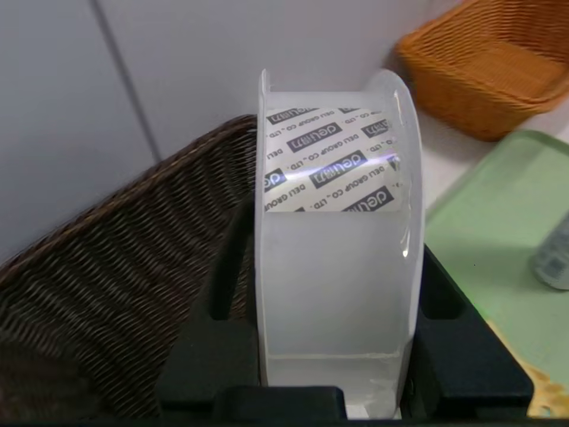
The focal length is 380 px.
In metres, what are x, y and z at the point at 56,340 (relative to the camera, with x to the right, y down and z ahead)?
(-0.188, 0.104, 0.312)

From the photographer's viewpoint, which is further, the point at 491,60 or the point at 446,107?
the point at 491,60

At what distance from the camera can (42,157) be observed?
258mm

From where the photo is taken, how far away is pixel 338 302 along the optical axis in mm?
81

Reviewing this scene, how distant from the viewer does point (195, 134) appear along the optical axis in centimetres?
34.5

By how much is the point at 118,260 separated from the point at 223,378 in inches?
11.62

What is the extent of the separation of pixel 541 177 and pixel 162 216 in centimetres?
42.6

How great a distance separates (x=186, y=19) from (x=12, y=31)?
4.40 inches

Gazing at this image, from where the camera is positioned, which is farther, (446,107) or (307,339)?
(446,107)

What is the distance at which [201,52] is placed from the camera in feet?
0.989

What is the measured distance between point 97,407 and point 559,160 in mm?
552

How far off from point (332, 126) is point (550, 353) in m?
0.343

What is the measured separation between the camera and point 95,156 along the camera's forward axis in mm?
286

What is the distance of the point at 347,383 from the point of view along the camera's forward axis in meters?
0.082

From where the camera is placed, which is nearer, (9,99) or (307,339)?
(307,339)

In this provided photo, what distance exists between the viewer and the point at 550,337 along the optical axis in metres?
0.329

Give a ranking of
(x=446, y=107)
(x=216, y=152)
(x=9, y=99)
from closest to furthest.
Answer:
(x=9, y=99) → (x=216, y=152) → (x=446, y=107)

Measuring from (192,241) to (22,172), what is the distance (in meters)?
0.164

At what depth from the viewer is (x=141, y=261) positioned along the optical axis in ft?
1.147

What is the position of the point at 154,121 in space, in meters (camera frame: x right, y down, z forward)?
(-0.105, -0.074, 0.306)

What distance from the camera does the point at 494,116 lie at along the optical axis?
44.3 cm

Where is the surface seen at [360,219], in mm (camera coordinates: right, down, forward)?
(16, 1, 80)

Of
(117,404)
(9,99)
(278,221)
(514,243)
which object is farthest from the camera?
(514,243)
